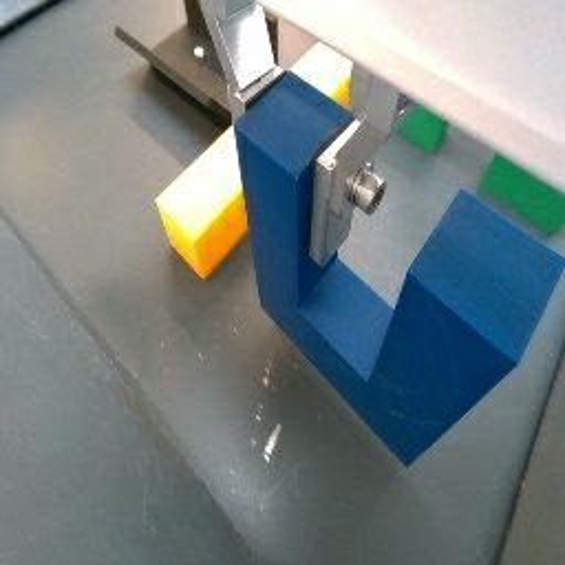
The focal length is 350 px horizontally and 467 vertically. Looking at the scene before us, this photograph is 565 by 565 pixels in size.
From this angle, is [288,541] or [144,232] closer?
[288,541]

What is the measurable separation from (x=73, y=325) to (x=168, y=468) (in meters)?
0.097

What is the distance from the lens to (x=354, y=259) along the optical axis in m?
0.248

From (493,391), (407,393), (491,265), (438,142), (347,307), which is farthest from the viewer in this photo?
(438,142)

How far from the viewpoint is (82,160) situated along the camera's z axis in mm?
293

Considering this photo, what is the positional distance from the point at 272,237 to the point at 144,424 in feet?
0.371

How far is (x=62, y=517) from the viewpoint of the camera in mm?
139

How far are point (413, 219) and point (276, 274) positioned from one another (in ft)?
0.484

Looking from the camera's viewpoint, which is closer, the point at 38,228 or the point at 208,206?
the point at 208,206

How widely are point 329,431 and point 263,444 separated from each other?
1.54 inches

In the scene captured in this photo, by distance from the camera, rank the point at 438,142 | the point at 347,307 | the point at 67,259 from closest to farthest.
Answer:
the point at 347,307 < the point at 67,259 < the point at 438,142

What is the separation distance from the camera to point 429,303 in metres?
0.094

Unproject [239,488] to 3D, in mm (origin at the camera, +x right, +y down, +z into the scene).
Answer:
(-20, 86, 190)

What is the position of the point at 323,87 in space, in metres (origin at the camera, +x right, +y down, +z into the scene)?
(0.037, -0.114, 0.267)

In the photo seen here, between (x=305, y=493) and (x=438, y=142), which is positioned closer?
(x=305, y=493)

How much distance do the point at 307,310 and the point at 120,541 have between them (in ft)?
0.364

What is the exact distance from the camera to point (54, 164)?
0.957 ft

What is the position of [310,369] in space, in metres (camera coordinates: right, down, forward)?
(0.021, 0.041, 0.217)

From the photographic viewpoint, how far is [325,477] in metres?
0.192

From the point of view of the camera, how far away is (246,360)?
0.721 feet

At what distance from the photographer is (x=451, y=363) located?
100 millimetres

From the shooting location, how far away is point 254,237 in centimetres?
15.9

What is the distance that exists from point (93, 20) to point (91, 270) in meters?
0.256
